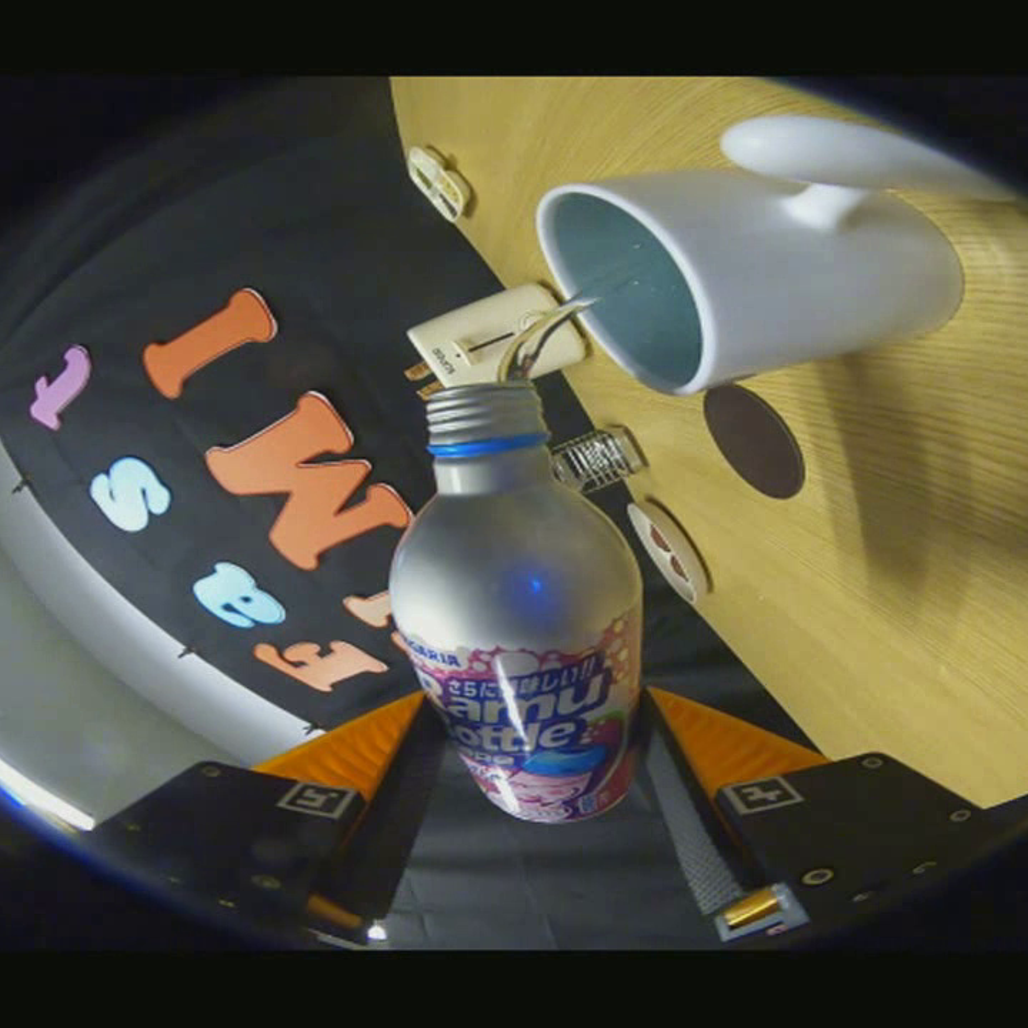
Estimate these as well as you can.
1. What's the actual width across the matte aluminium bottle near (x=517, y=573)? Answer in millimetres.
About 61 mm across.
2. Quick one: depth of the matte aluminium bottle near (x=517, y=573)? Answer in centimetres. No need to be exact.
It's about 10 cm away.
